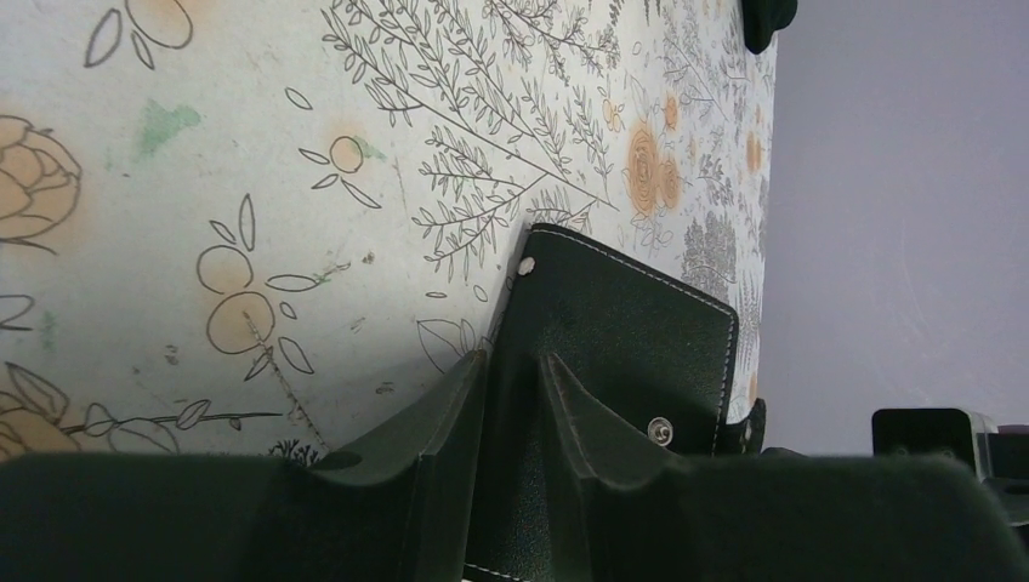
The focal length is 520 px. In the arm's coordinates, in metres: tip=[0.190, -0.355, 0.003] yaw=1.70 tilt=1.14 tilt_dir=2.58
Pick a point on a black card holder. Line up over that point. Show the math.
Black card holder: pixel (637, 332)
Spot straight below the gripper: (509, 361)
Gap right in the image ≈ 0.041 m
Gap up in the image ≈ 0.005 m
Image right, in the arm's axes = (cos(yaw), sin(yaw)) = (cos(1.70), sin(1.70)) = (-0.129, 0.992)
Image up, in the arm's axes = (-sin(yaw), cos(yaw)) = (-0.992, -0.129)
Move = gap right · image right + gap up · image up = 0.041 · (-0.129, 0.992) + 0.005 · (-0.992, -0.129) = (-0.010, 0.040) m
Goal = tip + move = (0.190, -0.355) + (-0.010, 0.040) = (0.180, -0.315) m
Distance to move = √((-0.010)² + 0.040²) = 0.041 m
Lined up already (within 0.02 m)? 0.041 ≥ 0.02, so no
